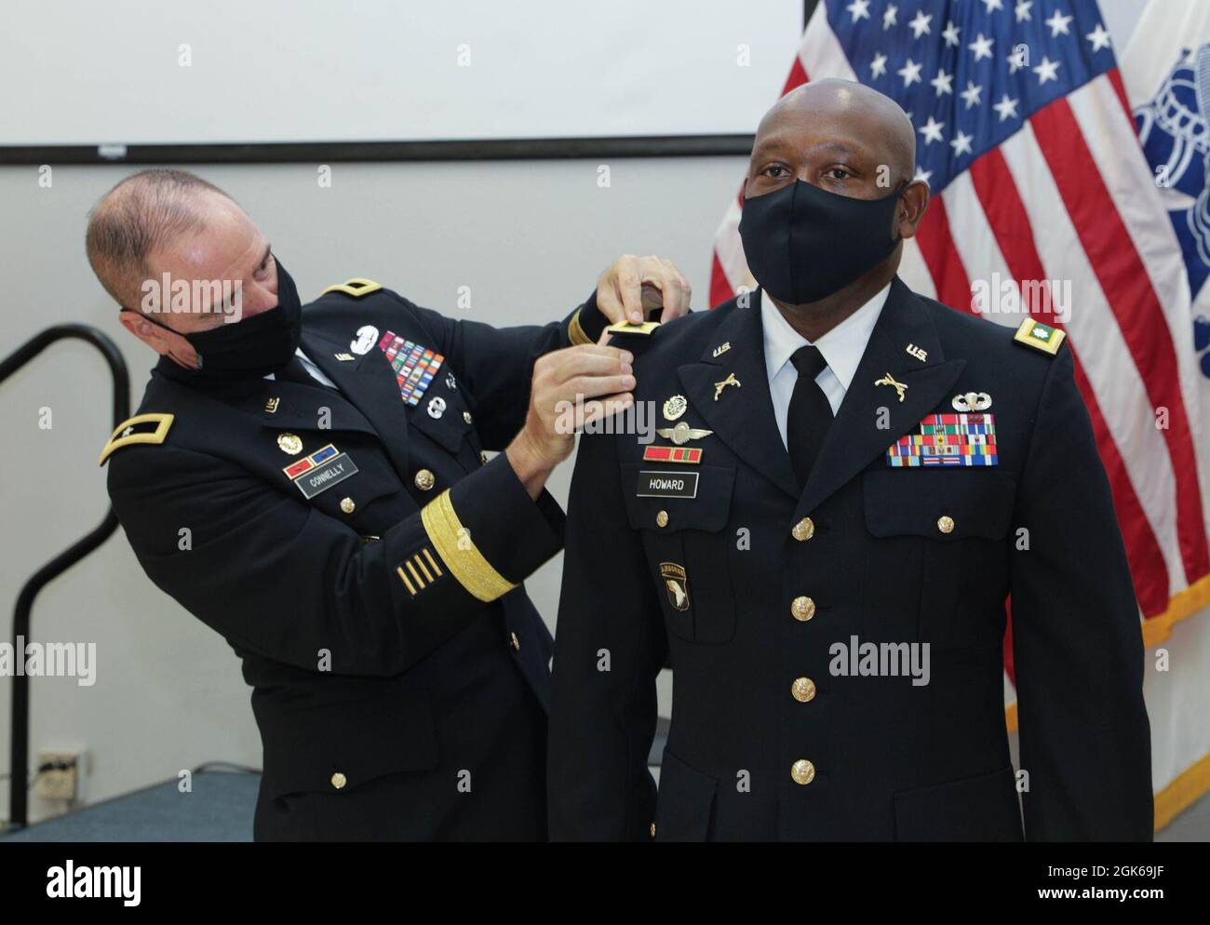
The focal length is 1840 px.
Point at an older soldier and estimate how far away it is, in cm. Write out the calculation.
Pixel: (354, 514)
Edges: (189, 176), (484, 838)
Apparent size = √((484 - 189)² + (838 - 176)²) = 725 px
True size ≈ 91.4 cm
Distance from the camera = focal length · true size / apparent size = 1840 · 91.4 / 725 = 232.0 cm
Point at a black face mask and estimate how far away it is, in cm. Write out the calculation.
Pixel: (814, 239)
Edges: (745, 249), (890, 229)
Apparent size = √((890 - 745)² + (249 - 229)²) = 146 px
True size ≈ 15.2 cm
Distance from the camera = focal length · true size / apparent size = 1840 · 15.2 / 146 = 191.6 cm
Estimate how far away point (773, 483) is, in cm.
192.2
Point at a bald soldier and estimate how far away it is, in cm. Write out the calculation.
Pixel: (846, 546)
Edges: (822, 81), (864, 837)
Apparent size = √((864 - 822)² + (837 - 81)²) = 757 px
True size ≈ 78.9 cm
Distance from the camera = focal length · true size / apparent size = 1840 · 78.9 / 757 = 191.8 cm
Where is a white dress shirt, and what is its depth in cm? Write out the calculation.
Pixel: (827, 344)
Edges: (769, 382), (890, 293)
Apparent size = √((890 - 769)² + (382 - 293)²) = 150 px
True size ≈ 16.1 cm
Distance from the camera = focal length · true size / apparent size = 1840 · 16.1 / 150 = 197.5 cm
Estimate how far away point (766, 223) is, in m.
1.920
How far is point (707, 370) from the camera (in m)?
2.008
